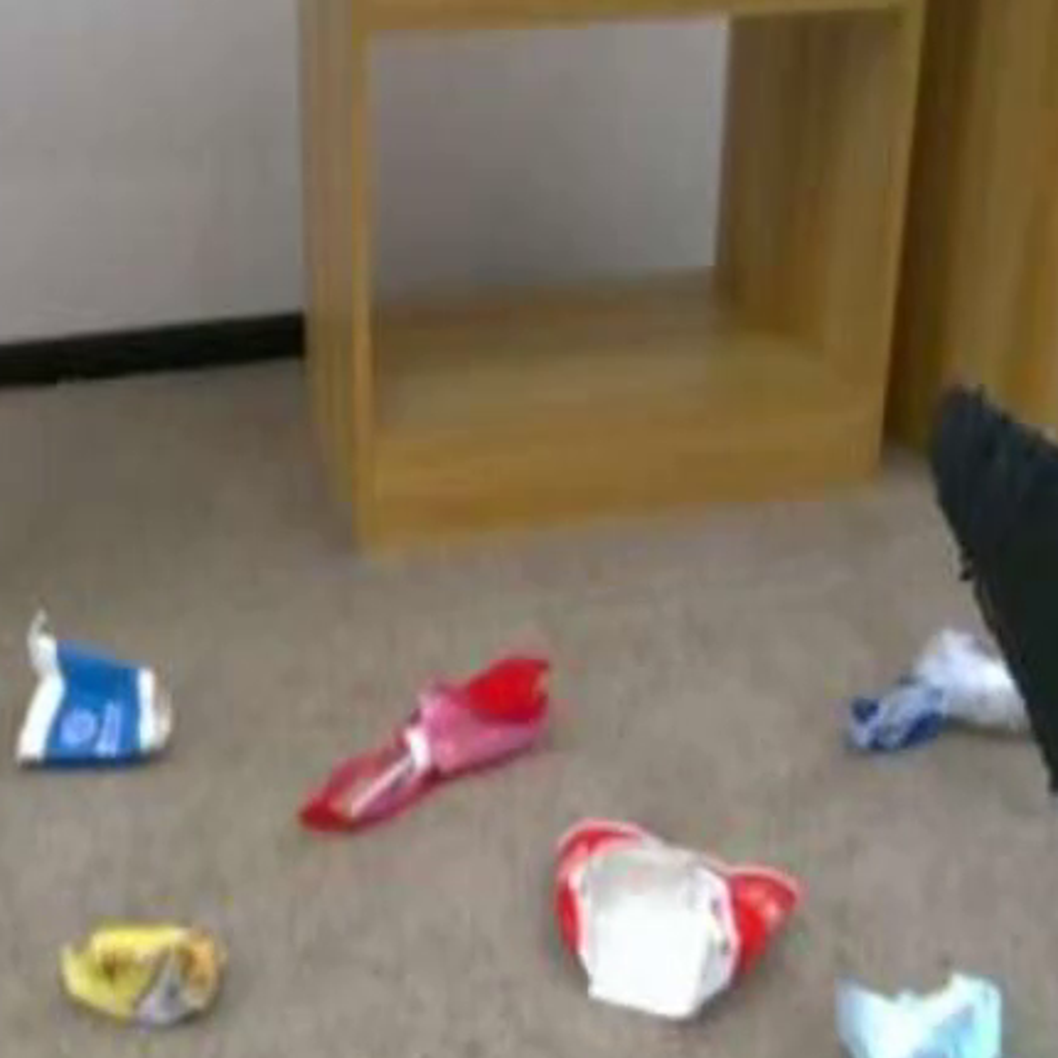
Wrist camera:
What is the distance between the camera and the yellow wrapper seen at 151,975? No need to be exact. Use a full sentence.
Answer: In this image, the depth of the yellow wrapper seen at 151,975 is roughly 74 cm.
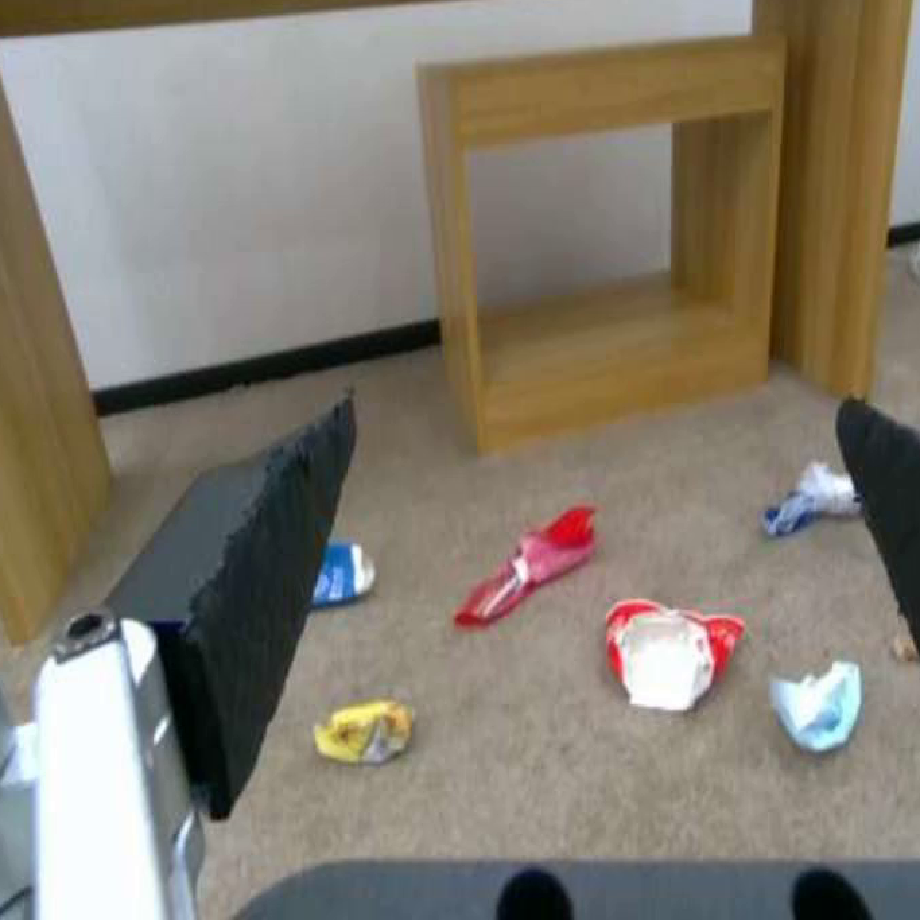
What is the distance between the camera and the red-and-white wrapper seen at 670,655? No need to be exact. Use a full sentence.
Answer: In this image, the depth of the red-and-white wrapper seen at 670,655 is roughly 69 cm.
